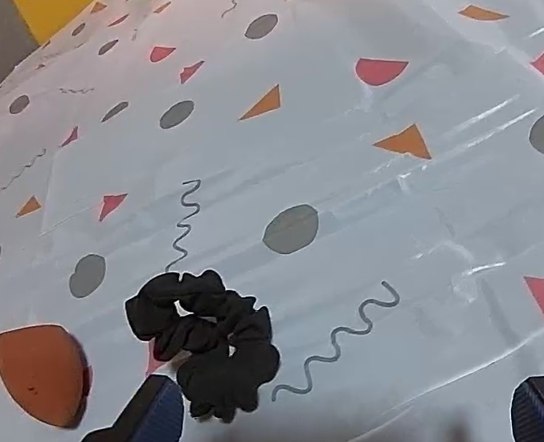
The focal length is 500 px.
how far between the point at (x=406, y=269) and the brown egg-shaped sponge at (x=40, y=370)
Reply in plain English.
Roughly 18.1 centimetres in a straight line.

Any idea how far the black scrunchie at (x=210, y=342) is from the patterned white tablecloth at (x=510, y=165)? Reply in plain English.
Around 15.7 centimetres, point to point.

How far into the scene is the patterned white tablecloth at (x=510, y=165), counting from the camera? Reply in plain English.
Maybe 21.1 centimetres.

What is the depth value of the point at (x=518, y=328)? Reply in plain English.
It's about 16.8 centimetres away.

dist the point at (x=523, y=173) to the point at (x=406, y=329)? Reply in plain English.
That's roughly 9.1 centimetres.

Give the 3D distance separating the point at (x=437, y=411) and the point at (x=420, y=259). Reply in plain English.
They're about 6.8 centimetres apart.

Range to the black scrunchie at (x=210, y=342)? Reply in plain English.
It's about 20.2 centimetres away.

Does the gap between the lens and the brown egg-shaped sponge at (x=40, y=370) exceed 40 centimetres?
No

